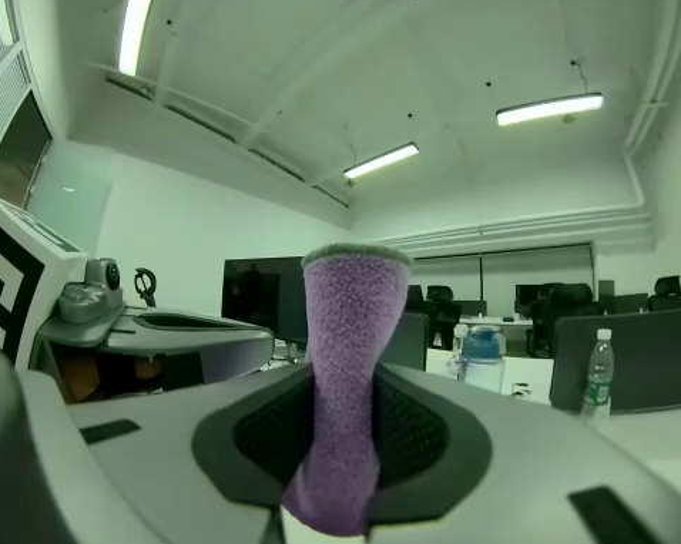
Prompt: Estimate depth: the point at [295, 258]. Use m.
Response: 0.916m

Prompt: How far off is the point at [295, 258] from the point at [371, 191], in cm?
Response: 411.7cm

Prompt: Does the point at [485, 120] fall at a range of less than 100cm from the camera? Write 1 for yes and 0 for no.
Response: 0

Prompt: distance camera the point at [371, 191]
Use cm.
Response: 454.7cm

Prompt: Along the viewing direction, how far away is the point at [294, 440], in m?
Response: 0.083m

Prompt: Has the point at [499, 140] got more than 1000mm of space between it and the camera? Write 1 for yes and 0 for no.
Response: 1

